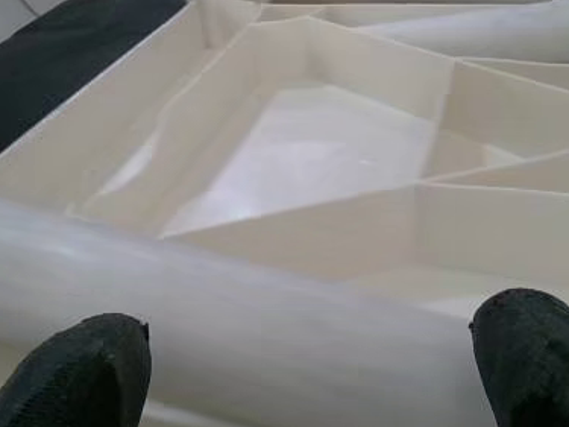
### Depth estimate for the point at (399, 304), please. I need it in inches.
4.5 in

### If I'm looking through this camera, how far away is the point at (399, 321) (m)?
0.111 m

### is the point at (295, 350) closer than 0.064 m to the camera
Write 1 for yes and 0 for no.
0

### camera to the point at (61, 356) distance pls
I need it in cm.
7.6 cm

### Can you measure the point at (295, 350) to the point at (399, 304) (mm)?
21 mm

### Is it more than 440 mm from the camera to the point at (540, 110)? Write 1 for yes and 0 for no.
0

